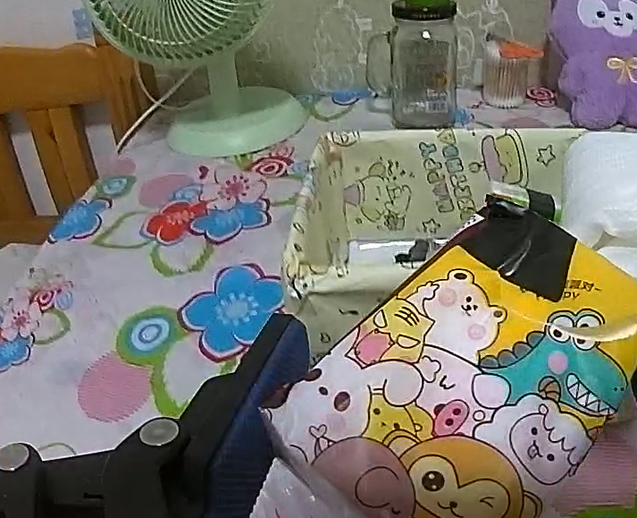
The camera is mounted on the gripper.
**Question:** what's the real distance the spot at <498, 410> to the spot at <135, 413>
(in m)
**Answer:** Best guess: 0.287 m.

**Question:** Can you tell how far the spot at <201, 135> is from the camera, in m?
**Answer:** It's 0.607 m away.

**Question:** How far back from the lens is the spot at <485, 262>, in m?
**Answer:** Roughly 0.111 m.

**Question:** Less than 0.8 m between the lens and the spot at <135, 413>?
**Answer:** Yes.

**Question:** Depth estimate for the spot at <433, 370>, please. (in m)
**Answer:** About 0.098 m.

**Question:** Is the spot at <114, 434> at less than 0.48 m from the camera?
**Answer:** Yes.

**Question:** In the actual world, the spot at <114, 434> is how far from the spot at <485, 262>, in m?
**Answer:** I get 0.282 m.

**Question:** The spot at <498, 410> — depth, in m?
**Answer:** That's 0.092 m.

